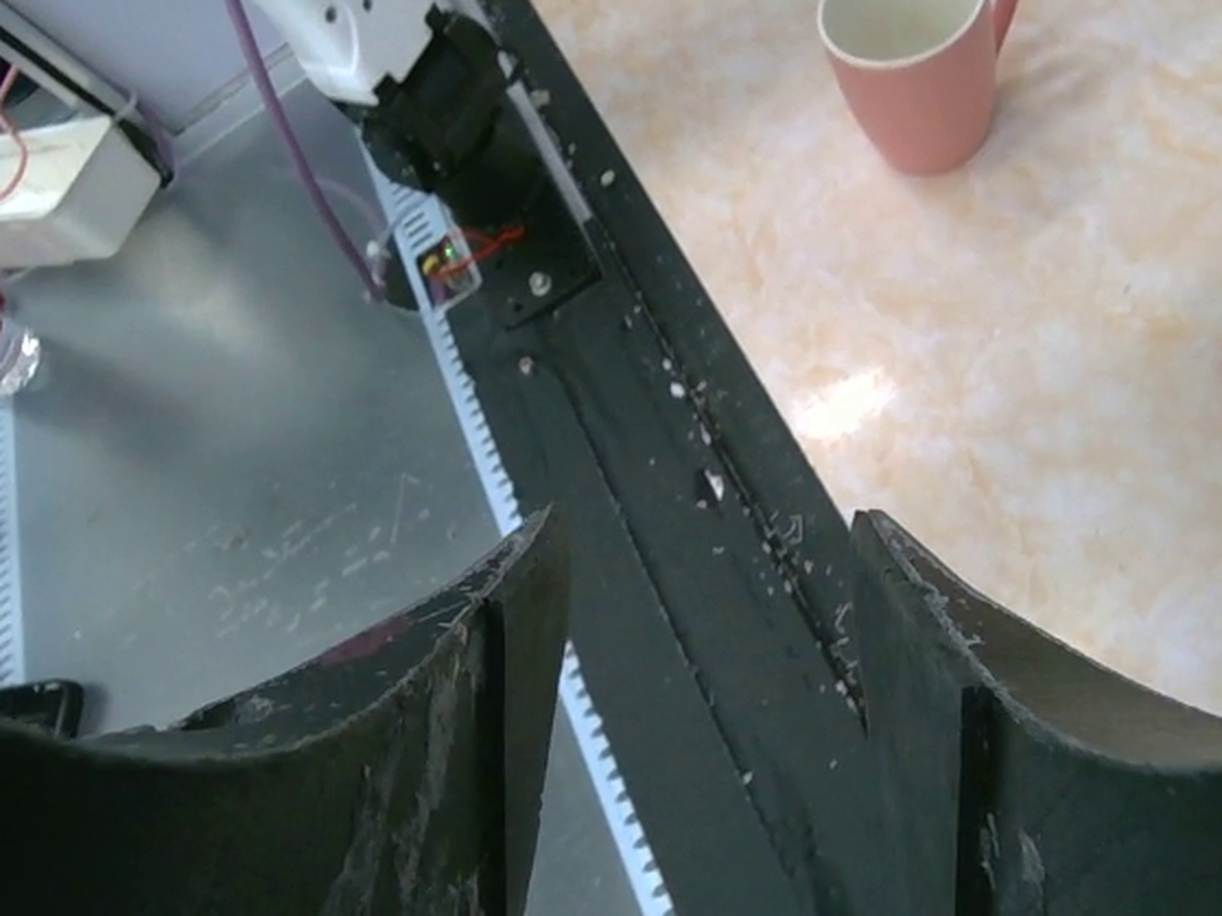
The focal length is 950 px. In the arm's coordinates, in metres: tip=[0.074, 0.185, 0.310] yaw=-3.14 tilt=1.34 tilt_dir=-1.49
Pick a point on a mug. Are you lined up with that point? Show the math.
Mug: pixel (910, 14)
Spot straight below the gripper: (949, 743)
Gap right in the image ≈ 0.023 m, after correcting for the viewing angle (in raw pixels, the point is left of the landing spot)
Gap up in the image ≈ 0.351 m
Image right, in the arm's axes = (cos(yaw), sin(yaw)) = (cos(-3.14), sin(-3.14)) = (-1.000, -0.002)
Image up, in the arm's axes = (-sin(yaw), cos(yaw)) = (0.002, -1.000)
Move = gap right × image right + gap up × image up = 0.023 × (-1.000, -0.002) + 0.351 × (0.002, -1.000) = (-0.022, -0.351) m
Target = tip + move = (0.074, 0.185) + (-0.022, -0.351) = (0.052, -0.166) m
Length of the move = √((-0.022)² + (-0.351)²) = 0.352 m
Lined up (within 0.02 m)? 0.352 ≥ 0.02, so no
